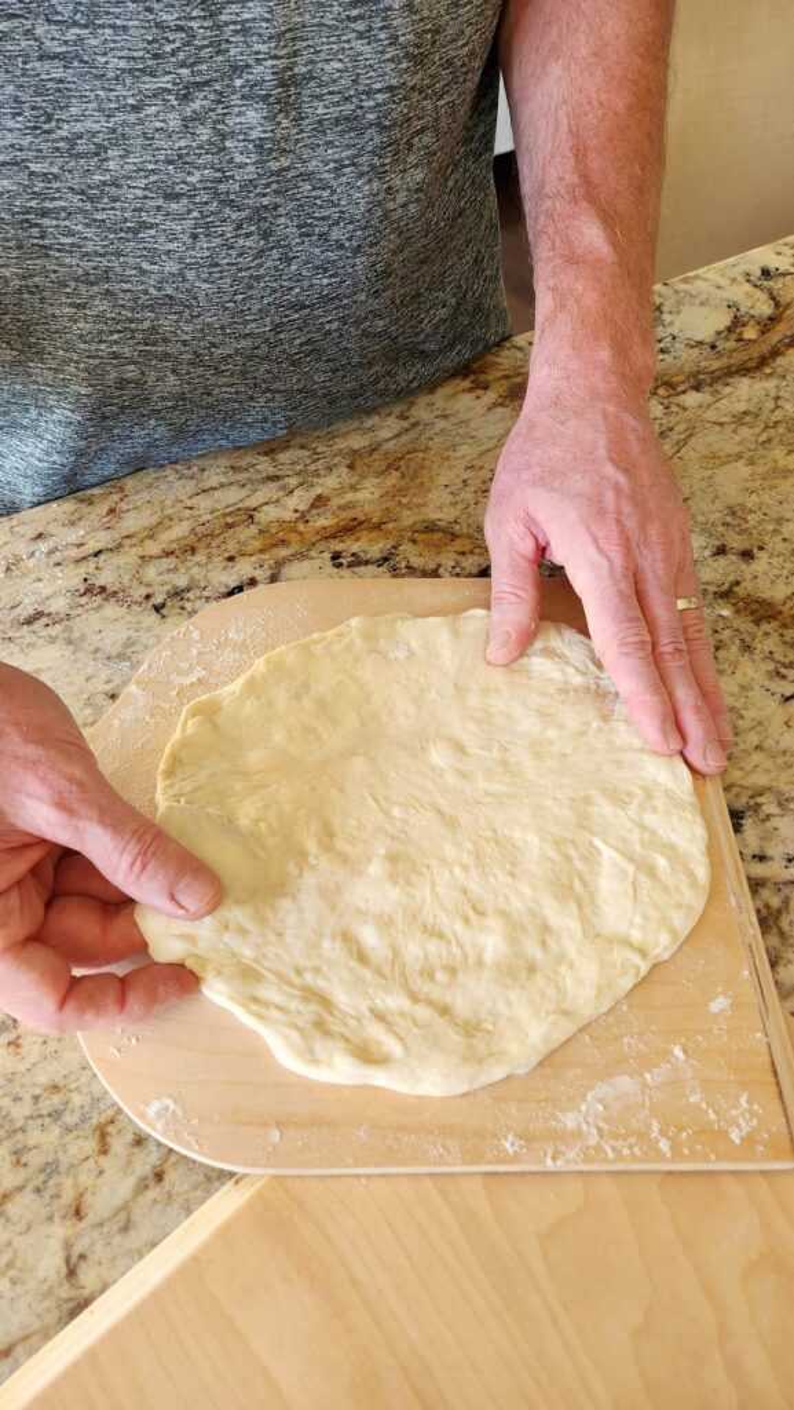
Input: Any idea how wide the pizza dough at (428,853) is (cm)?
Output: about 27.0 cm
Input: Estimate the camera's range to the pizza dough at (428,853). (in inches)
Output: about 26.1 in
